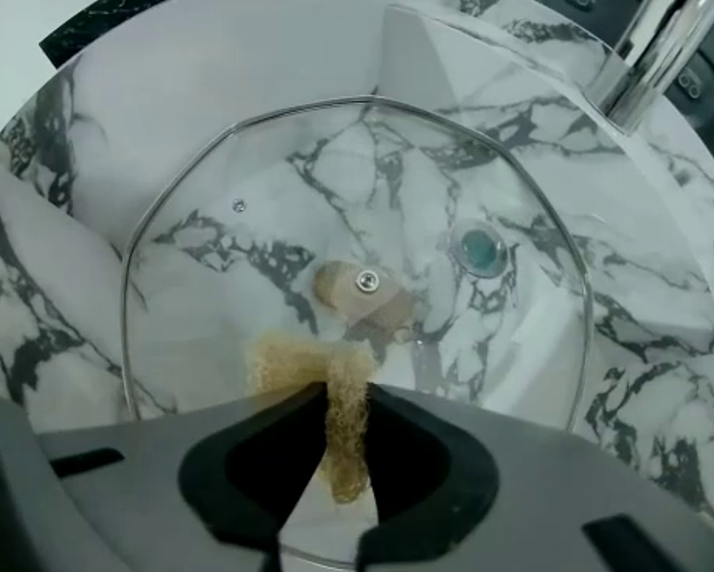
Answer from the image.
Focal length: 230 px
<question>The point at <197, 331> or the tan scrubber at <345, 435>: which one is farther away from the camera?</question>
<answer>Looks like the point at <197, 331>.</answer>
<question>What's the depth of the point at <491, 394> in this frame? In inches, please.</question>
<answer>That's 6.5 in.</answer>
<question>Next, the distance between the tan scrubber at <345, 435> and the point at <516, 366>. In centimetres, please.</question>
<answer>Just about 15.3 cm.</answer>
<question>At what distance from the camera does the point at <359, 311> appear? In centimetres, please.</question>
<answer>Close to 15.9 cm.</answer>
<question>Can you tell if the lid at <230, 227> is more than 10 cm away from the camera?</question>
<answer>yes</answer>
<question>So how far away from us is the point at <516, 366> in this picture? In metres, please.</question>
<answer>Approximately 0.172 m.</answer>
